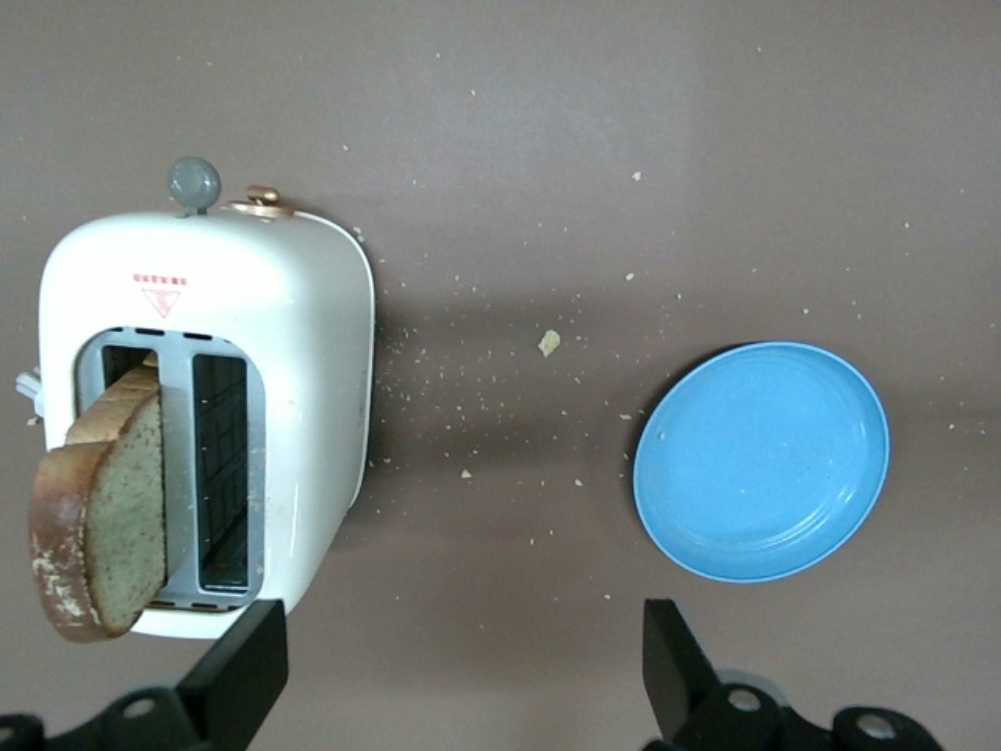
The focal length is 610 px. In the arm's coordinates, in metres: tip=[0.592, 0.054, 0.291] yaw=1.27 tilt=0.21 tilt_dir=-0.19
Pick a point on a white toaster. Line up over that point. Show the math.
White toaster: at (297, 362)
Where the gripper would land: (481, 348)
Offset right in the image ≈ -0.084 m
Offset up in the image ≈ 0.035 m, ignoring height (the point only appears below the landing spot because of the viewpoint)
Image right, in the arm's axes = (cos(yaw), sin(yaw)) = (cos(1.27), sin(1.27)) = (0.296, 0.955)
Image up, in the arm's axes = (-sin(yaw), cos(yaw)) = (-0.955, 0.296)
Move = offset right × image right + offset up × image up = -0.084 × (0.296, 0.955) + 0.035 × (-0.955, 0.296) = (-0.058, -0.070) m
Target = tip + move = (0.592, 0.054) + (-0.058, -0.070) = (0.534, -0.016) m
Length of the move = √((-0.058)² + (-0.070)²) = 0.091 m
Lined up already (within 0.02 m)? 0.091 ≥ 0.02, so no
